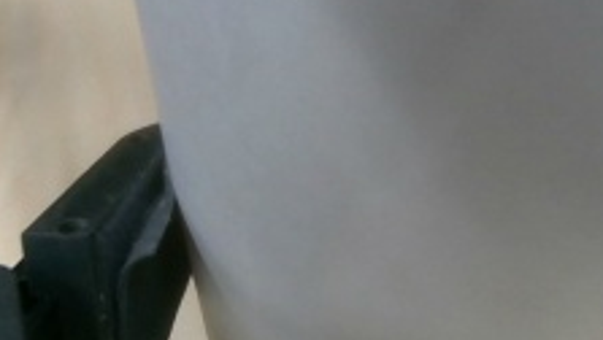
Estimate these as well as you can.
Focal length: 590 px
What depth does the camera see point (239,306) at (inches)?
About 2.8in from the camera.
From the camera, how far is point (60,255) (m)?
Maybe 0.065m.
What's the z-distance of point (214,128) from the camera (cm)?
About 5.6cm.
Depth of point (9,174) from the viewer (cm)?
24.4cm or so.
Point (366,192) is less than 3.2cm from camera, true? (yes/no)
no
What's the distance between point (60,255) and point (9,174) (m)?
~0.200m
